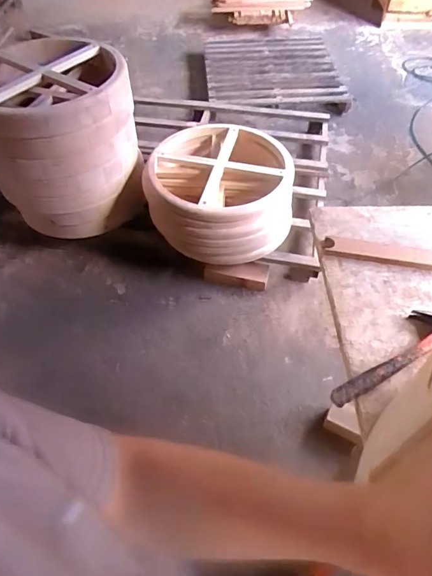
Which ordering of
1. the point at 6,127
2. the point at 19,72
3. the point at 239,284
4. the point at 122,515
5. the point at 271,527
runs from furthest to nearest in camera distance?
the point at 239,284 > the point at 19,72 > the point at 6,127 > the point at 122,515 > the point at 271,527

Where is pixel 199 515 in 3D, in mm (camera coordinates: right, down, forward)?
(-14, 182, 347)

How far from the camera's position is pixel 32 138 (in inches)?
51.48

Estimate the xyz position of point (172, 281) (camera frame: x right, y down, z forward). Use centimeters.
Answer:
(-18.6, -2.7, 179.5)

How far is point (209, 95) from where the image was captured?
2.511m

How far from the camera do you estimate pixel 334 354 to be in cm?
160.7

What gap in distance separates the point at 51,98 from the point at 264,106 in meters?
1.419

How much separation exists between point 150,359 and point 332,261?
92.8 centimetres

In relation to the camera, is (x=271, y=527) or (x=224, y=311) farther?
(x=224, y=311)

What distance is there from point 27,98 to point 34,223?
47.9 centimetres

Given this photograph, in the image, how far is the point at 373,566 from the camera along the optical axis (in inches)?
10.43

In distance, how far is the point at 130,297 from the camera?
5.763 ft

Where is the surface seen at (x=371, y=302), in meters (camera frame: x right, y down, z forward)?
(0.316, 0.030, 0.858)

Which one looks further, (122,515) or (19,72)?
(19,72)

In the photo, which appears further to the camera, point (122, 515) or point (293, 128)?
point (293, 128)

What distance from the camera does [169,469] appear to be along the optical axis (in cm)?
38.2

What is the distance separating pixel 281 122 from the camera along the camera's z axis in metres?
2.504

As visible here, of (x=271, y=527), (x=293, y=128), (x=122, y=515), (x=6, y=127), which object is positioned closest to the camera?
(x=271, y=527)

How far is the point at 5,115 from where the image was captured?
4.129 ft

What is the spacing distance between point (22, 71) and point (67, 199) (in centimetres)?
45.8

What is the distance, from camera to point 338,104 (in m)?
2.629

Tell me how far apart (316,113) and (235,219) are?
146.9 cm

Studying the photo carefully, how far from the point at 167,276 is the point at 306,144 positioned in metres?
1.144
